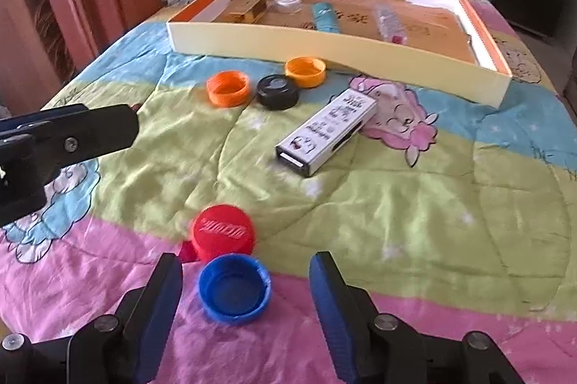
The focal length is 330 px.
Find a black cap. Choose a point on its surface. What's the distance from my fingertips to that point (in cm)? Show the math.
Where the fingertips would meet: pixel (250, 265), depth ≈ 12.9 cm
Black cap: pixel (276, 89), depth ≈ 21.7 cm
Ahead = object depth - fingertip depth = 21.7 - 12.9 = 8.8 cm
Right of the fingertips ≈ 1.8 cm
Down from the fingertips ≈ -9.6 cm
Distance = sqrt(ahead^2 + right^2 + down^2) = sqrt(8.8^2 + 1.8^2 + (-9.6)^2) = 13.1 cm
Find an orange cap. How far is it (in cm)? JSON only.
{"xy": [229, 89], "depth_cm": 23.6}
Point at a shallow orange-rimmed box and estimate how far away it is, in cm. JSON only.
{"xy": [194, 32], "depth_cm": 26.0}
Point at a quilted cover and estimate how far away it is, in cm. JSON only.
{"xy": [470, 216], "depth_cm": 15.0}
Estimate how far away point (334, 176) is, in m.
0.18
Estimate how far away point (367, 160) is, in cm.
18.3
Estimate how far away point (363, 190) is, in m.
0.17
